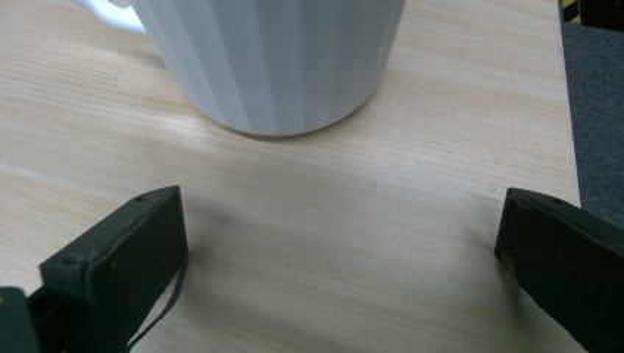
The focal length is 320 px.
> What depth would a depth sensor at the camera report for pixel column 433, row 241?
9.9 centimeters
> Determine whether pixel column 389, row 65 or pixel column 434, row 296 is closer to the camera.
Pixel column 434, row 296
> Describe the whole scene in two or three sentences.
A pale, ribbed vessel stands on a light wood-grain surface, with only its lower part in view. Two dark gripper fingers reach in from the lower left and lower right. A dark grey textured area shows beyond the surface's right edge.
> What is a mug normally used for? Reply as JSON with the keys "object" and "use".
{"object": "mug", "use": "holding drinks such as coffee or tea"}
> Along the viewing direction, how far away is the mug located at column 275, row 62?
7.8 centimeters
> Next, the distance between the mug located at column 275, row 62 and pixel column 434, row 241.
7.1 centimeters
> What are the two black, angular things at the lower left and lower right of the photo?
They are the fingers of the gripper.
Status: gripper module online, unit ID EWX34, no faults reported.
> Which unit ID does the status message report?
The status message reports unit ID EWX34.
